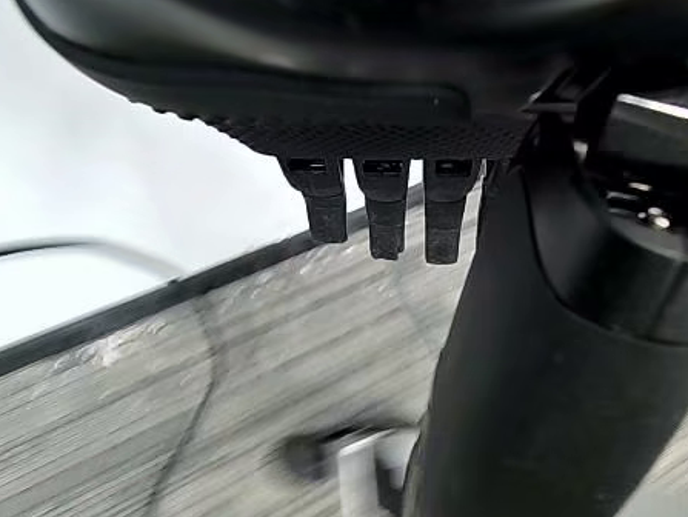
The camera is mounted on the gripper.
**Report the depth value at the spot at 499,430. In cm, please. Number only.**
7.1

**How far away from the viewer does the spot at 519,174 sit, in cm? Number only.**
6.2

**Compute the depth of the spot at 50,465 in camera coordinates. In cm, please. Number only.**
59.8

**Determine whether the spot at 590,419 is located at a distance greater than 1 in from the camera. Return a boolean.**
true

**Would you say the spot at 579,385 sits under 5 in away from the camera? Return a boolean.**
true

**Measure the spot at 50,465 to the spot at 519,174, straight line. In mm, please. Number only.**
683

